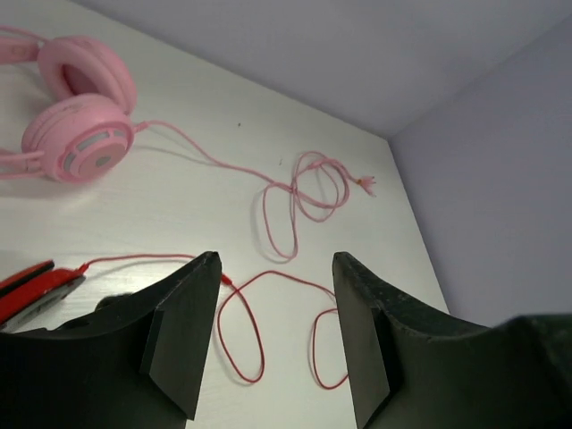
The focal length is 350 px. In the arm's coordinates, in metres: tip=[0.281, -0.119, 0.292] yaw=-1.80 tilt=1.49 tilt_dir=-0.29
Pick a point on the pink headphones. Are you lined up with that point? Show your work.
Pink headphones: pixel (78, 138)
Where the gripper would land if it went straight down: (98, 363)
Error right in the image ≈ -0.088 m
Error up in the image ≈ 0.176 m
Image right, in the arm's axes = (cos(yaw), sin(yaw)) = (cos(-1.80), sin(-1.80)) = (-0.227, -0.974)
Image up, in the arm's axes = (-sin(yaw), cos(yaw)) = (0.974, -0.227)
Move = error right × image right + error up × image up = -0.088 × (-0.227, -0.974) + 0.176 × (0.974, -0.227) = (0.191, 0.046) m
Target = tip + move = (0.281, -0.119) + (0.191, 0.046) = (0.472, -0.073) m
Length of the move = √(0.191² + 0.046²) = 0.196 m
Lined up (within 0.02 m)? 0.196 ≥ 0.02, so no
